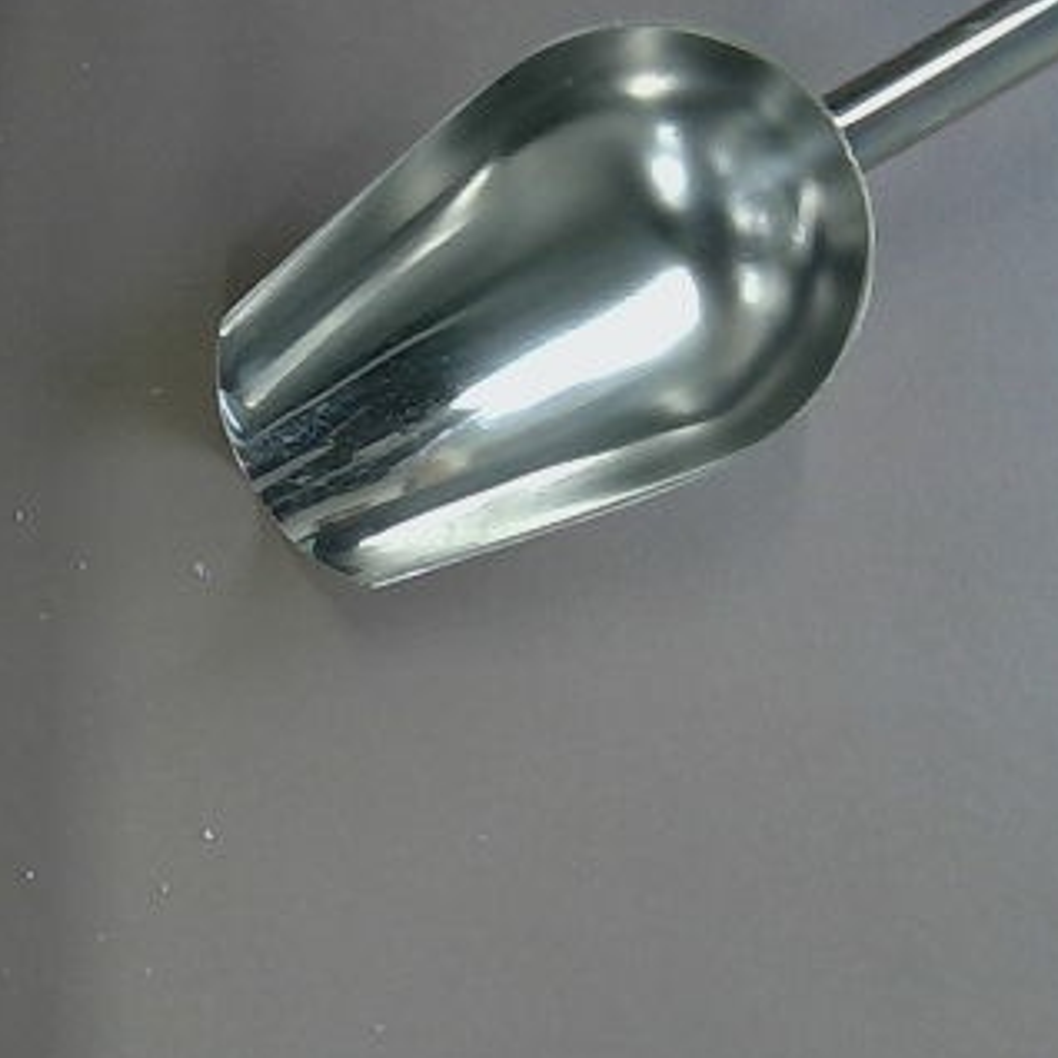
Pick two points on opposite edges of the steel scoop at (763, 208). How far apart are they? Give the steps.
True span ≈ 8.1 cm
Edge pixels: (629, 26), (854, 332)
Span in pixels = √((854 - 629)² + (332 - 26)²) = 380 px
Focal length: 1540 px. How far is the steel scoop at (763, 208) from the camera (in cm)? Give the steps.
Depth = focal length · true span / span in pixels = 1540 · 8.1 / 380 = 32.8 cm
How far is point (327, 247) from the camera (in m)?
0.343
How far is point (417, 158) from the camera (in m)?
0.338
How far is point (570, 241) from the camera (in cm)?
33.1
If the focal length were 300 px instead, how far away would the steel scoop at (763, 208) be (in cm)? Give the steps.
Depth = focal length · true span / span in pixels = 300 · 8.1 / 380 = 6.4 cm
